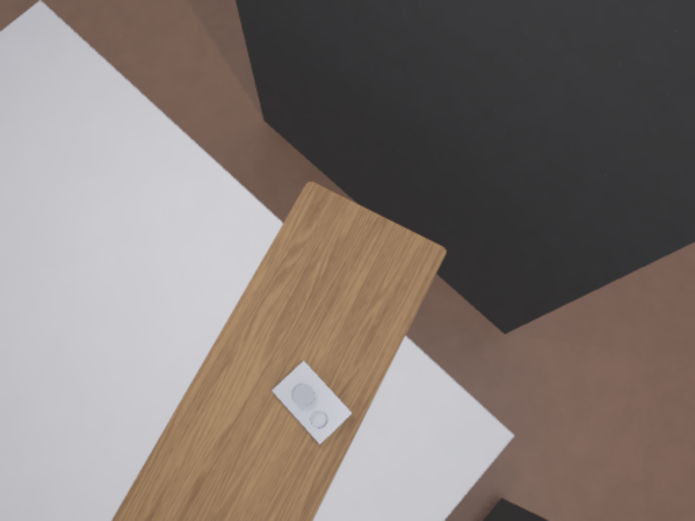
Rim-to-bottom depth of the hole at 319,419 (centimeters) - 0.9 centimeters
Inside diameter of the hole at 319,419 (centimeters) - 2.3 centimeters
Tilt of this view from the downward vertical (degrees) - 14 degrees
